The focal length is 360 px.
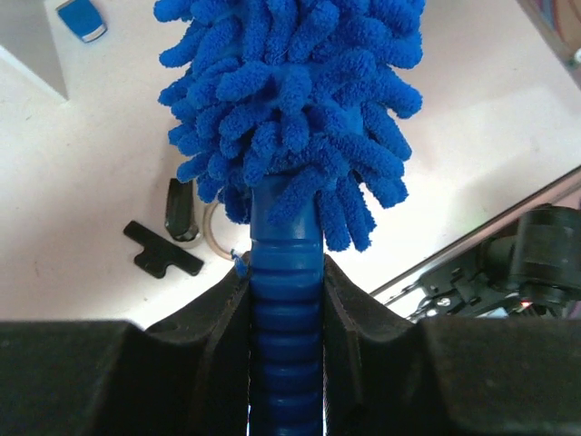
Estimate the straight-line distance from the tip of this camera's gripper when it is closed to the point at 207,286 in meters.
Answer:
0.29

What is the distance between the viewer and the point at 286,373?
0.360 feet

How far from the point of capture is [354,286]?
10.6 centimetres

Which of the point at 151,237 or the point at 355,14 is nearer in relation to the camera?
the point at 355,14

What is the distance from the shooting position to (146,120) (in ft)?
1.46

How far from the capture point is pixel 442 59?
480 millimetres

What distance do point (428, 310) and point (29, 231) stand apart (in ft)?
1.59

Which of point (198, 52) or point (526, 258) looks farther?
point (526, 258)

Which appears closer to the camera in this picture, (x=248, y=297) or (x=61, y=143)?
(x=248, y=297)

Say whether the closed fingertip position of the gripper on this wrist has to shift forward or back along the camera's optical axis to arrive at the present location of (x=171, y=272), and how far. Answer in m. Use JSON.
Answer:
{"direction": "forward", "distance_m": 0.269}

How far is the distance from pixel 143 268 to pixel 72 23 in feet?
1.05

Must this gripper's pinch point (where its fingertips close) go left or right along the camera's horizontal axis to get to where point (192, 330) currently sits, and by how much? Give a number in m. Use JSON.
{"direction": "left", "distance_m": 0.018}

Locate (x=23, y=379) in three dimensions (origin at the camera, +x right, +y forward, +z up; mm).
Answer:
(-23, 30, -14)

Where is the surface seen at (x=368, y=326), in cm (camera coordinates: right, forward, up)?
(1.6, 7.5, -2.3)

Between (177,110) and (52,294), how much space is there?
397mm

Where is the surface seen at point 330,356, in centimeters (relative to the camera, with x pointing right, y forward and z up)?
(1.1, 9.4, -3.7)

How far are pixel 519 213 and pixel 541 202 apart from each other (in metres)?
0.04

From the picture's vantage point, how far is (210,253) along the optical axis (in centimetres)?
42.4

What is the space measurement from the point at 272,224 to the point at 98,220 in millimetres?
384

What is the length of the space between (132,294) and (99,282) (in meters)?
0.04

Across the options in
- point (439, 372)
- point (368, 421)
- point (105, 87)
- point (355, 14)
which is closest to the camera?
point (439, 372)

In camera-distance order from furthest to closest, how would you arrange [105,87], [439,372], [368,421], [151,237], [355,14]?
1. [105,87]
2. [151,237]
3. [355,14]
4. [368,421]
5. [439,372]

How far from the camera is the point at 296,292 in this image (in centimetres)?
11.2

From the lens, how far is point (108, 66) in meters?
0.45

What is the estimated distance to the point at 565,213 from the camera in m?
0.31

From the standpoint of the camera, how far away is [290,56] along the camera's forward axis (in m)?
0.10

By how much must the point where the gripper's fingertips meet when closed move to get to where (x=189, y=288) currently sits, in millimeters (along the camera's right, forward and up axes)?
(-117, 267, -65)
